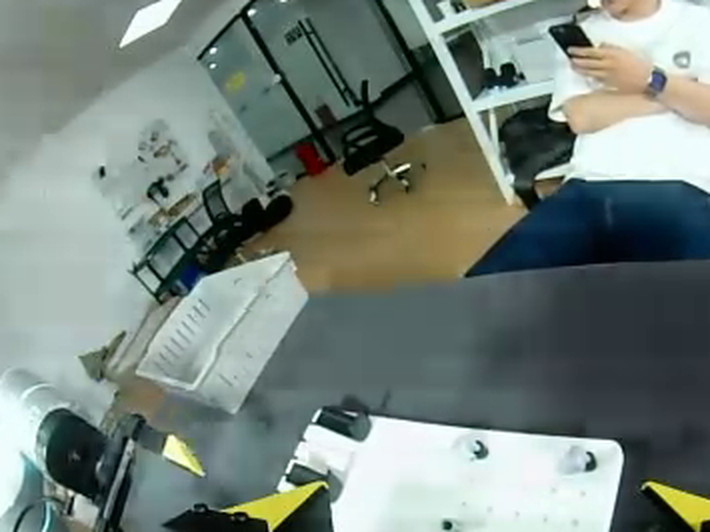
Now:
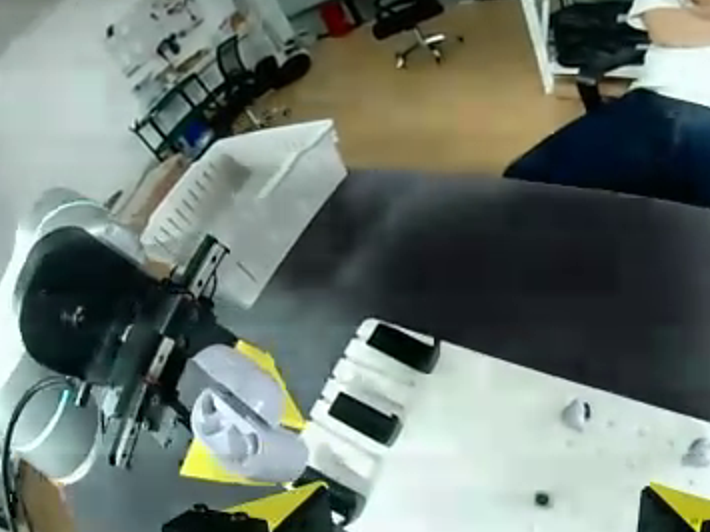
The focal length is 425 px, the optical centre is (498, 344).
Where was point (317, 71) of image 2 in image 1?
[298, 211]
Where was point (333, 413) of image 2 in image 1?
[293, 482]
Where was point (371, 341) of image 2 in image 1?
[320, 424]
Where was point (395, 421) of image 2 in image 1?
[338, 483]
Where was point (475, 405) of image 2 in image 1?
[400, 460]
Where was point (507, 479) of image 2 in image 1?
[425, 515]
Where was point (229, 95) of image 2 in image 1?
[218, 238]
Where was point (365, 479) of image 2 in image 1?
out of view
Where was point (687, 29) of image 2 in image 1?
[602, 109]
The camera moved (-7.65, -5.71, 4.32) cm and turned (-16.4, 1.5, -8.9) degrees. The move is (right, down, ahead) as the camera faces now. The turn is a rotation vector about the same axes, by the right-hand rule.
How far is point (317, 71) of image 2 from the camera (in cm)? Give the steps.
In image 1: (298, 211)
Lens distortion: too large to triangulate
Depth ≈ 300.1 cm
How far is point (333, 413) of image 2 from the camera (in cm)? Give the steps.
In image 1: (293, 482)
Lens distortion: too large to triangulate
Depth ≈ 28.9 cm
